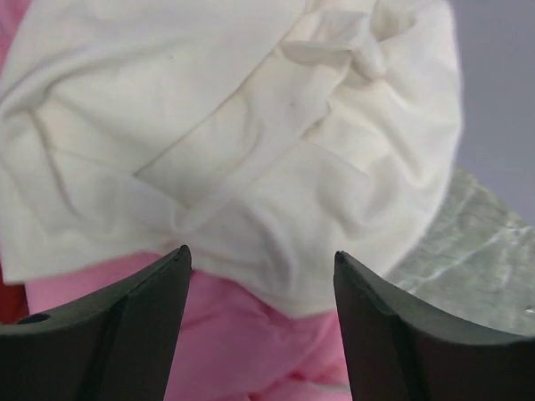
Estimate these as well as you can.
Query: Does the cloth at <269, 135> lie closer than 10 cm to the tips of the claw? True or false?
Result: true
